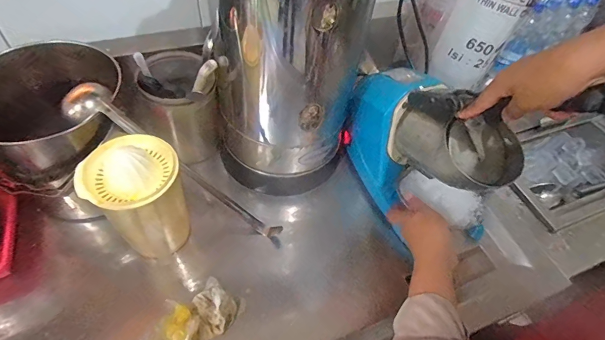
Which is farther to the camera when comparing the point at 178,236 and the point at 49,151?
the point at 178,236

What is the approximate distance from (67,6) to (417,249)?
0.623 meters

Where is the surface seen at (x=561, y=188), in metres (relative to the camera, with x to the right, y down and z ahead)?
(0.646, 0.046, 0.891)

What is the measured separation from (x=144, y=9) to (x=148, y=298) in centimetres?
49.1

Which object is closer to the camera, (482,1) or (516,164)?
(516,164)

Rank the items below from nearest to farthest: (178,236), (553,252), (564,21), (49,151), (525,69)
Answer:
(525,69) → (49,151) → (178,236) → (553,252) → (564,21)

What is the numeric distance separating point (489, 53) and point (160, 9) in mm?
598

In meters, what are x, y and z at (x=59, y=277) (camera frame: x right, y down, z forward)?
(-0.410, 0.181, 0.604)

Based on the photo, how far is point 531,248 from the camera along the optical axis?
616 mm

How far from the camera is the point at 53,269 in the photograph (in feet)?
1.974

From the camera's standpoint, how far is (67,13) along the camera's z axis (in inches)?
21.64

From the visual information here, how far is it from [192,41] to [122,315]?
1.583ft

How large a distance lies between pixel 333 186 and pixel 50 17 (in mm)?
531

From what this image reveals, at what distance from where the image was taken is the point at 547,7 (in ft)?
2.572

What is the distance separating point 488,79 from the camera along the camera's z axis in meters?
0.894

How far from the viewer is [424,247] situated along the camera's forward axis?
1.513ft

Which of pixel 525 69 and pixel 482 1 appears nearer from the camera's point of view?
pixel 525 69

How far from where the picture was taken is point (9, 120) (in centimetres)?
49.6

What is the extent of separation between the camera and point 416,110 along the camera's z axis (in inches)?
21.02

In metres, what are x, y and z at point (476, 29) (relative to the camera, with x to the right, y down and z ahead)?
(0.318, -0.258, 0.653)

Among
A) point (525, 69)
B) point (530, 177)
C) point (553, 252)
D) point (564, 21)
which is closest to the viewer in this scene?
point (525, 69)

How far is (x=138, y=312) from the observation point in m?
0.594
